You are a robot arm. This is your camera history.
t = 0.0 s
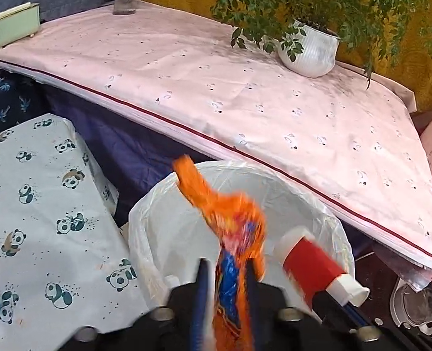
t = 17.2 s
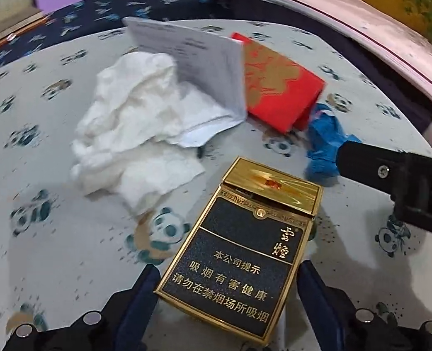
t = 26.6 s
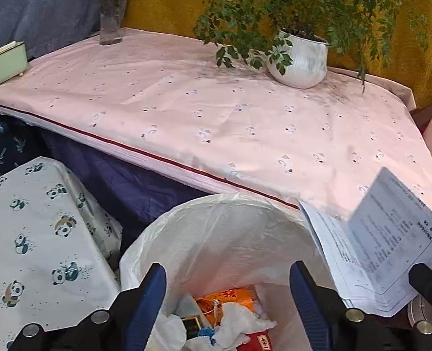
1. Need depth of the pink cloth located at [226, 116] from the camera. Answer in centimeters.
44.6 centimeters.
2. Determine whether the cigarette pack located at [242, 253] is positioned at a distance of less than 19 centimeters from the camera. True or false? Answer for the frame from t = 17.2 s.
True.
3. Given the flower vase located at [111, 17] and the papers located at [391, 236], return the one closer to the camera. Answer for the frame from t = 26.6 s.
The papers.
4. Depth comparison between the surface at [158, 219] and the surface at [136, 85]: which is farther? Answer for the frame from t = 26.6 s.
The surface at [136, 85].
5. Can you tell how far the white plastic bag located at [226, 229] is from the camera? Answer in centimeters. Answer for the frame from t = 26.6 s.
35.0 centimeters.
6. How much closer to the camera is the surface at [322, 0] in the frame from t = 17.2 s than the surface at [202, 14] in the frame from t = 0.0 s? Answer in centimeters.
49.3 centimeters.
